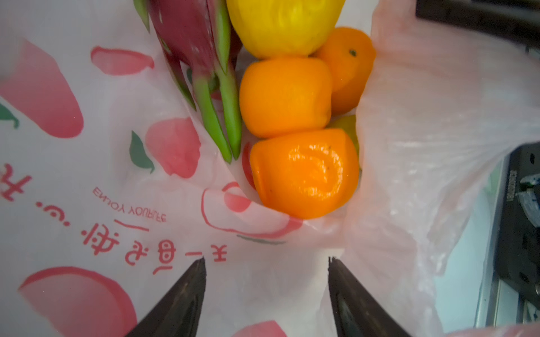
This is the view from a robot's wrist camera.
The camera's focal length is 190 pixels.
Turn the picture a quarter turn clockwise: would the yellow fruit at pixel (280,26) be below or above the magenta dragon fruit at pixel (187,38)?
Below.

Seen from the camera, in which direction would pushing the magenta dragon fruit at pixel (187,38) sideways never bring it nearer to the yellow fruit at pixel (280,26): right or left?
Left.

